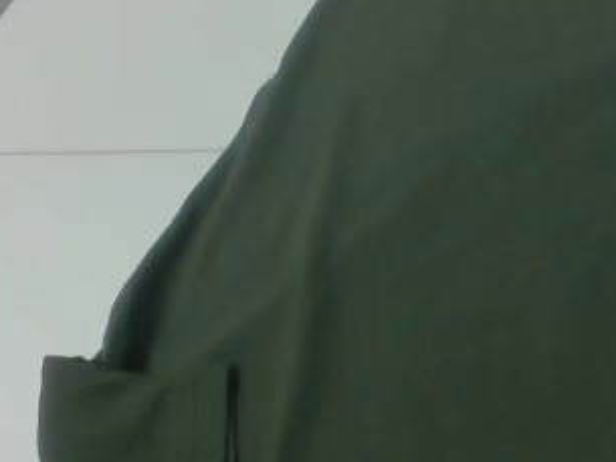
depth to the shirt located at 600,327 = 37.4 cm.
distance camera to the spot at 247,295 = 48.4 cm.
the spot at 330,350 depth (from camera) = 43.6 cm.
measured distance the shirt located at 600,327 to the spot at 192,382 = 16.4 cm.
